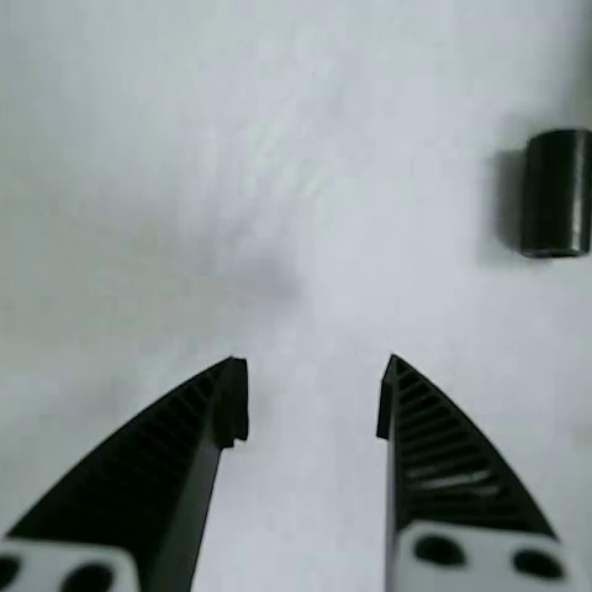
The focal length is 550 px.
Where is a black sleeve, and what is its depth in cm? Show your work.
Pixel: (559, 190)
Edge pixels: (554, 258), (560, 128)
Apparent span = √((560 - 554)² + (258 - 128)²) = 130 px
Physical span ≈ 3.7 cm
Depth = focal length · physical span / apparent span = 550 · 3.7 / 130 = 15.7 cm
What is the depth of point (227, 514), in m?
0.161
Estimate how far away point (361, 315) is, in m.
0.169
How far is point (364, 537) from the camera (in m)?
0.162
